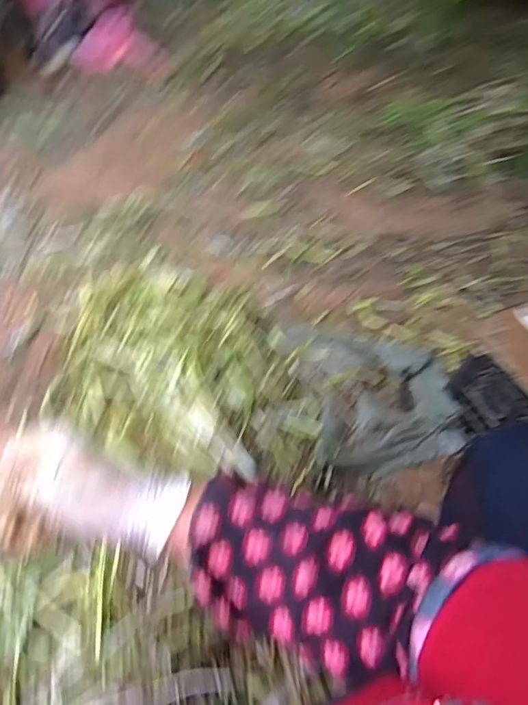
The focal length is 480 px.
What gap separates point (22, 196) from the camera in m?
1.40

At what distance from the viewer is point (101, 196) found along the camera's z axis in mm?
1400

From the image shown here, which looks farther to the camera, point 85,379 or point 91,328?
point 91,328

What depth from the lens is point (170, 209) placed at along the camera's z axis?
138.5cm

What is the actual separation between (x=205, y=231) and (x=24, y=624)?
0.98 metres

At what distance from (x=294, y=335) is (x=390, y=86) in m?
1.40

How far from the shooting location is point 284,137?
1.68 metres

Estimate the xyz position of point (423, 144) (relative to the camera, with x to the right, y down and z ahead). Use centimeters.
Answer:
(52.9, -68.8, 157.9)

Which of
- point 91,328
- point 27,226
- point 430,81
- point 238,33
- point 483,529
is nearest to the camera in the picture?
point 483,529

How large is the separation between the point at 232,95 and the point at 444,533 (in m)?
1.95

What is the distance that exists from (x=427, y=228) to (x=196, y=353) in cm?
80.4

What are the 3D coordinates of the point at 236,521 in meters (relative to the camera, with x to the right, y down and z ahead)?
(-0.017, 0.109, 0.307)

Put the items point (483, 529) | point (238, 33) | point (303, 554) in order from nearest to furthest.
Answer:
point (303, 554) < point (483, 529) < point (238, 33)

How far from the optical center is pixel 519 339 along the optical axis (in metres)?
0.75

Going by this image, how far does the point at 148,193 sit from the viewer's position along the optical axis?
1423 millimetres

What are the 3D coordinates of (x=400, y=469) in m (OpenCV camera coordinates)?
(0.262, 0.225, 0.916)

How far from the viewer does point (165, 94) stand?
6.020ft

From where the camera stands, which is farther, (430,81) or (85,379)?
(430,81)

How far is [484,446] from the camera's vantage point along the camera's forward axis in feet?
1.47

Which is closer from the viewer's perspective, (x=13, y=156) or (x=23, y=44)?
(x=13, y=156)

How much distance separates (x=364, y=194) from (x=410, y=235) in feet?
0.89

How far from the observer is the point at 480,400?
2.889 feet

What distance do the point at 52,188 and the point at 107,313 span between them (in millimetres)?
611
